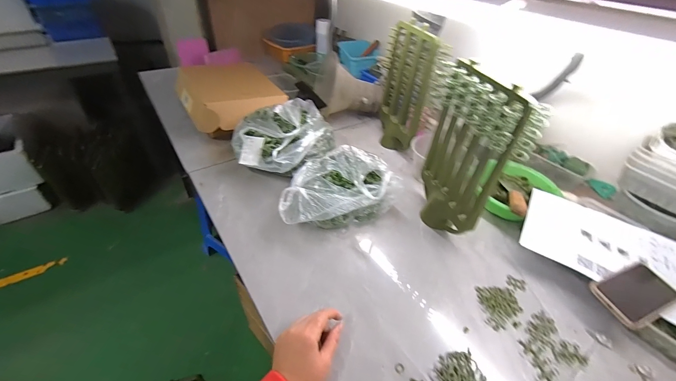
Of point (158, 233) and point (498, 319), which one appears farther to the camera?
point (158, 233)

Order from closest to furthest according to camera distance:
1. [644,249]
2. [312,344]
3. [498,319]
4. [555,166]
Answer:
[312,344]
[498,319]
[644,249]
[555,166]

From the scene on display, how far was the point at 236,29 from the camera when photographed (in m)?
1.343

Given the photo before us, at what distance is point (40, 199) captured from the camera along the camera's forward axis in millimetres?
1562

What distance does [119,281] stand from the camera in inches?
67.45

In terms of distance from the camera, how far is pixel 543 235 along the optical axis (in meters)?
0.591

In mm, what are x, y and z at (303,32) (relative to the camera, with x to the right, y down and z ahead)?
(-177, -801, 1494)

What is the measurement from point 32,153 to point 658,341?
2185 millimetres

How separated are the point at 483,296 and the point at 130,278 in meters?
1.940

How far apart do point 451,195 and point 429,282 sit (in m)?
0.189

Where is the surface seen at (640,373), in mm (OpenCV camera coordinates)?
(476, 287, 461)

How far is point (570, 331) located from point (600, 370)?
0.062 m

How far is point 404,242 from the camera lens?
645mm

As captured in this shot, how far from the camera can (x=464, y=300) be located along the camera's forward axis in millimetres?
534

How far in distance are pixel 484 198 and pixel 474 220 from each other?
55 millimetres

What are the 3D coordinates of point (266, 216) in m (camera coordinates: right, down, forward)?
(-0.163, 0.059, 0.670)

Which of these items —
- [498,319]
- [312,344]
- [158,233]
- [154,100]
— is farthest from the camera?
[158,233]

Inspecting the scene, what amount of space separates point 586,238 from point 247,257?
26.93 inches

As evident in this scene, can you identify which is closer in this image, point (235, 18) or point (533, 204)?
point (533, 204)

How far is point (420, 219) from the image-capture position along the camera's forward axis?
69.6 cm

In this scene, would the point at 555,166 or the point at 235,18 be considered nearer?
the point at 555,166

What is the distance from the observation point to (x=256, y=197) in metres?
0.714

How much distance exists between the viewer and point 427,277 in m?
0.566
